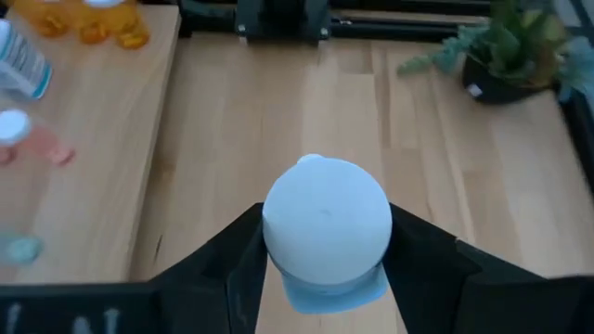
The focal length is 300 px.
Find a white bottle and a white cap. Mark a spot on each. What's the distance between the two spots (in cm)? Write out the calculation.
White bottle: pixel (25, 69), depth ≈ 28.5 cm
White cap: pixel (15, 121), depth ≈ 23.4 cm
Gap across the image ≈ 6.9 cm
Depth gap = 28.5 − 23.4 = 5.1 cm
Total distance = √(gap across the image² + depth gap²) = √(6.9² + 5.1²) = 8.6 cm
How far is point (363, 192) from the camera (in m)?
0.090
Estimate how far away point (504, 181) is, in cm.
34.8
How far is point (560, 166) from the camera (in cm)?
35.6
